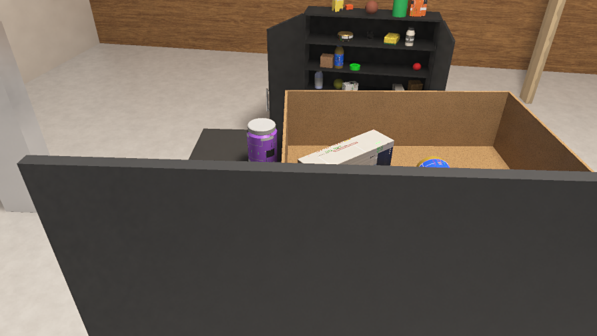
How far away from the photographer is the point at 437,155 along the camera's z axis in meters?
1.189

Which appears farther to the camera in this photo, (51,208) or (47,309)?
(47,309)

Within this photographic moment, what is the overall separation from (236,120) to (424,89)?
3.992 ft

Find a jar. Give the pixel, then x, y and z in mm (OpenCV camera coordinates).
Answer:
(262, 141), at (-90, -67, 1066)

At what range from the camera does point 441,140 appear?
4.012ft

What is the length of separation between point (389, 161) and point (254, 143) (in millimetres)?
332

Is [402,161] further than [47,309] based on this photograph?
No

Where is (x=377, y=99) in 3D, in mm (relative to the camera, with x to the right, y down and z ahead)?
(212, -185, 1152)

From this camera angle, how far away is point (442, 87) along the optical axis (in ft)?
6.613

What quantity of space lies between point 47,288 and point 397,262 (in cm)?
160.3

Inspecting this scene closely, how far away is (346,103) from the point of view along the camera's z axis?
1.158m

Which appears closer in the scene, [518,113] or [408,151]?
[518,113]

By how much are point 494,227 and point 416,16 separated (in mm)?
1938

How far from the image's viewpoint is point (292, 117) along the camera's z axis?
1.181m

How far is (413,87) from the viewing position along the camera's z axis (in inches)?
97.21

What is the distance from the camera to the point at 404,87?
2565mm

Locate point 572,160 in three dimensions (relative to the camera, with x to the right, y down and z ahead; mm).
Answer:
(561, -16, 881)

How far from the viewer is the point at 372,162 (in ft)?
3.105
